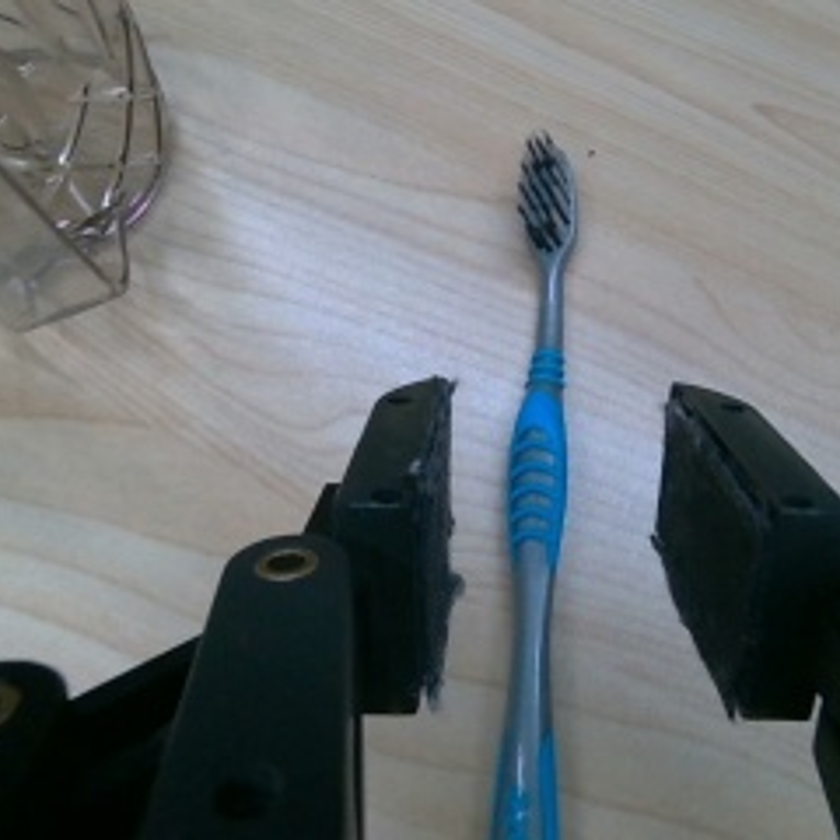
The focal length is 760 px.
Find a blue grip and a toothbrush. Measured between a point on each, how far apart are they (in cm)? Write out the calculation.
Blue grip: at (540, 456), depth ≈ 16.1 cm
Toothbrush: at (526, 803), depth ≈ 14.1 cm
Difference in the image plane ≈ 6.3 cm
Depth difference = 16.1 − 14.1 = 2.0 cm
Total distance = √(difference in the image plane² + depth difference²) = √(6.3² + 2.0²) = 6.6 cm
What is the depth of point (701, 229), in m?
0.20
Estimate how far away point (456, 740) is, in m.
0.15
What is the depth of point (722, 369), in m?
0.18
